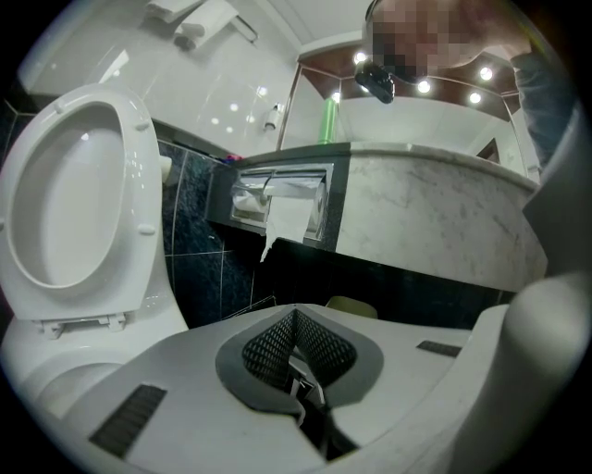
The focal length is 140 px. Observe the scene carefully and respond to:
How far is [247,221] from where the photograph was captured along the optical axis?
0.39 metres

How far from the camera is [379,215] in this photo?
222mm

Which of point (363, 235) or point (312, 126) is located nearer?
point (363, 235)

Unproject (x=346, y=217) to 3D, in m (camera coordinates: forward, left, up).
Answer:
(0.252, -0.101, 0.032)

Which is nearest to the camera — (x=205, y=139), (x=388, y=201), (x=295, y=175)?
(x=388, y=201)

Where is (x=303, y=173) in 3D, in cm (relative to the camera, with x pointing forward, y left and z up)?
(29.9, -2.5, 13.6)

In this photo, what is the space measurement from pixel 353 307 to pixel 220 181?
0.78m

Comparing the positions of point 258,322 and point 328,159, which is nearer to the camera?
point 258,322

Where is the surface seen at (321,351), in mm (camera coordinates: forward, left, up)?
(72, -18, -74)

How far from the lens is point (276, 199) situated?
0.30 meters

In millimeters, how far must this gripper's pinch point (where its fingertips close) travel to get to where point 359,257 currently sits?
173

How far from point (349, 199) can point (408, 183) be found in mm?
112

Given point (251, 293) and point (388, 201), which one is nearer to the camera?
point (388, 201)

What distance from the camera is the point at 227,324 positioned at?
77mm

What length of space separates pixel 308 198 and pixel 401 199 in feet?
0.56

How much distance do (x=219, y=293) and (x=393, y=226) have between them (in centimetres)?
76.6

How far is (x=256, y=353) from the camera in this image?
0.06 meters

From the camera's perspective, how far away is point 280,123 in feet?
2.47

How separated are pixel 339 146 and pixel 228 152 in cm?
51.9

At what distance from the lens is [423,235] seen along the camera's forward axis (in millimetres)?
184

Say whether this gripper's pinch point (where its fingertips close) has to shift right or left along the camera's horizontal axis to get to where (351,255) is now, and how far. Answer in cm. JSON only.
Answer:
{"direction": "right", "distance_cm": 10.2}

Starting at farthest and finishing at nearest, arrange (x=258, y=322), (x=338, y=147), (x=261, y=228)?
(x=261, y=228) → (x=338, y=147) → (x=258, y=322)

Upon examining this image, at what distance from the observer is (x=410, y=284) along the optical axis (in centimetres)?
64.0

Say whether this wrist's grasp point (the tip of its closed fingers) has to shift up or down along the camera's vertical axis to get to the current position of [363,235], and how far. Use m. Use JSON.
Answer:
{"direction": "up", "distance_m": 0.050}

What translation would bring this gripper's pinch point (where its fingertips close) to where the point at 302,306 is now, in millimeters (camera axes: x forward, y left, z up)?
(-9, 0, -4)

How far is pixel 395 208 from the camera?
0.21 m

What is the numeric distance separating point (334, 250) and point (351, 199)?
10.3 cm
